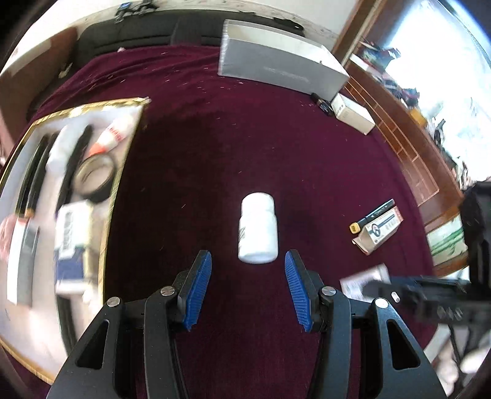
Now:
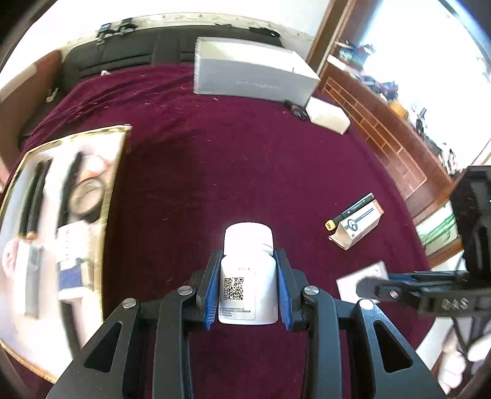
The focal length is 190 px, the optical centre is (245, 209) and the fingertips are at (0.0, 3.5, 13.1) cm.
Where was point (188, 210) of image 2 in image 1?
[207, 197]
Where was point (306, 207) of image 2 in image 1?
[332, 206]
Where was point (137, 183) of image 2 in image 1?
[151, 164]
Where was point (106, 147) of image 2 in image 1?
[120, 121]
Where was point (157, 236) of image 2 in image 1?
[171, 225]
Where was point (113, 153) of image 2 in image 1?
[128, 127]
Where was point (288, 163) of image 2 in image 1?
[313, 159]
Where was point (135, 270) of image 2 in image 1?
[144, 262]
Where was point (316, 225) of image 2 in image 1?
[341, 226]
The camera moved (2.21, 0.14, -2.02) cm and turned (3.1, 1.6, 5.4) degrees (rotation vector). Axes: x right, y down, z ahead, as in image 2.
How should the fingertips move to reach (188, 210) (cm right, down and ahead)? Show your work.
Match in image 1: (207, 197)
Lens distortion: too large to triangulate
Depth by eye: about 21.5 cm
Right of the camera: about -6.7 cm
Down from the camera: about 0.1 cm
Offset = (right, down, depth) - fingertips = (-6.7, 0.1, 21.5) - (0.0, 3.5, 13.1) = (-6.7, -3.4, 8.4) cm
Would closing now pinch that exact spot? no
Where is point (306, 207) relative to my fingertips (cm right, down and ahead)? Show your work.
Match in image 1: (332, 206)
Lens distortion: too large to triangulate
Depth by eye: about 26.0 cm
Right of the camera: about 8.6 cm
Down from the camera: about -0.3 cm
Offset = (right, down, depth) - fingertips = (8.6, -0.3, 26.0) - (0.0, 3.5, 13.1) = (8.6, -3.8, 12.9) cm
Would closing now pinch that exact spot? no
